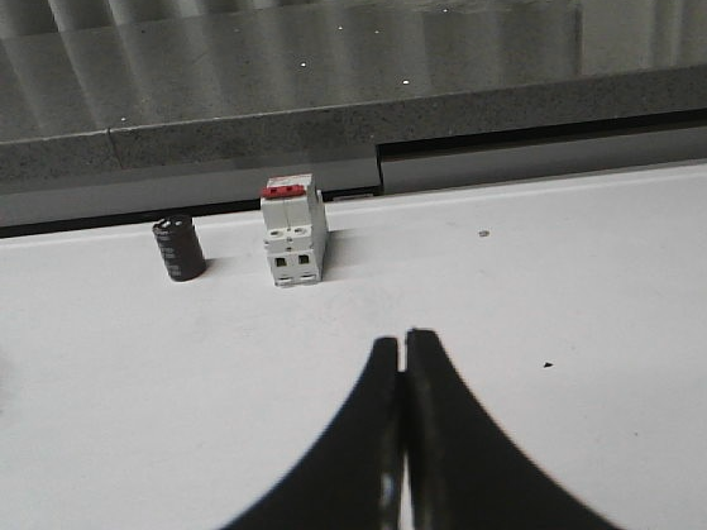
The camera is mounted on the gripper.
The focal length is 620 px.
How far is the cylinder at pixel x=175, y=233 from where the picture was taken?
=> 19 in
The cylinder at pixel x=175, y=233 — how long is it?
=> 2 in
